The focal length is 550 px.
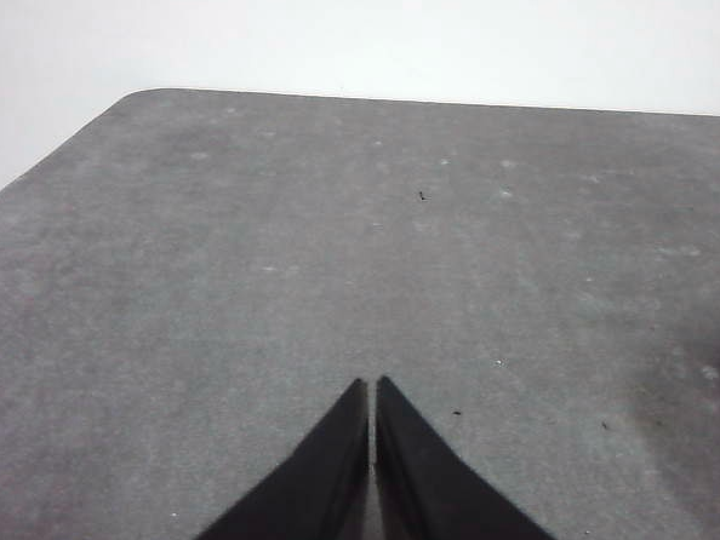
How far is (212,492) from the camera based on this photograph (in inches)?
9.22

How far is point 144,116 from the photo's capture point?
0.62 metres

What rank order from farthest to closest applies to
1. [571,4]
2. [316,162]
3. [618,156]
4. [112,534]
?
[571,4]
[618,156]
[316,162]
[112,534]

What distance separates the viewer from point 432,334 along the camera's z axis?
32.4 cm

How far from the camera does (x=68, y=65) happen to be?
68.4 centimetres

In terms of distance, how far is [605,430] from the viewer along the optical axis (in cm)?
26.8

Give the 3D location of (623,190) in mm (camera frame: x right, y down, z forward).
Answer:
(244, -74, 506)

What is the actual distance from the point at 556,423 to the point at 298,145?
0.39 meters

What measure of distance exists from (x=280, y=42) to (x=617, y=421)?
0.58m

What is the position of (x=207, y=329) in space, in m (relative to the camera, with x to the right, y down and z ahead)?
(-0.088, 0.035, 0.320)

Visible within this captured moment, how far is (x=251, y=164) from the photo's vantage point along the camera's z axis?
1.714 ft

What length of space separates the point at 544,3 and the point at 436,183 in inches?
12.39

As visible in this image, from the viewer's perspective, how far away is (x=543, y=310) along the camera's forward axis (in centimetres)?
34.8

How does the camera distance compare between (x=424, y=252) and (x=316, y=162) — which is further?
(x=316, y=162)

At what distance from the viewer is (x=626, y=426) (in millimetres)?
271

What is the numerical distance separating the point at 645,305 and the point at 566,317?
0.193ft

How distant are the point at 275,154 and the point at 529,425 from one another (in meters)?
0.37

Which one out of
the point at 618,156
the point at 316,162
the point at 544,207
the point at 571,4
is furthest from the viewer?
the point at 571,4

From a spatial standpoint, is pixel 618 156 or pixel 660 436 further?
pixel 618 156

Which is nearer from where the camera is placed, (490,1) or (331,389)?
(331,389)

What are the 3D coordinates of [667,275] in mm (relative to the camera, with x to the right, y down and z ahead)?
(218, 4, 388)

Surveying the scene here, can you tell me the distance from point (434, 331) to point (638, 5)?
555 mm

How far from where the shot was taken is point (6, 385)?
0.920 feet
